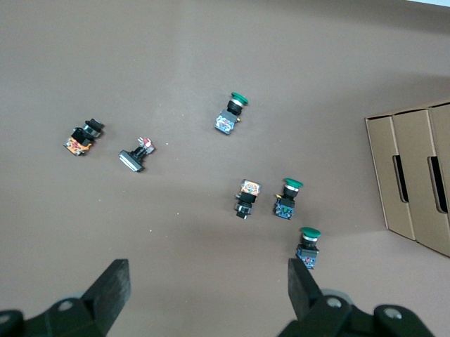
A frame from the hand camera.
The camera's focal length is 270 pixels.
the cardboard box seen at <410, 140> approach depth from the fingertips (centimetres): 28
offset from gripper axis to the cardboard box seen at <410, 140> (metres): right: 0.31 and up: 0.07
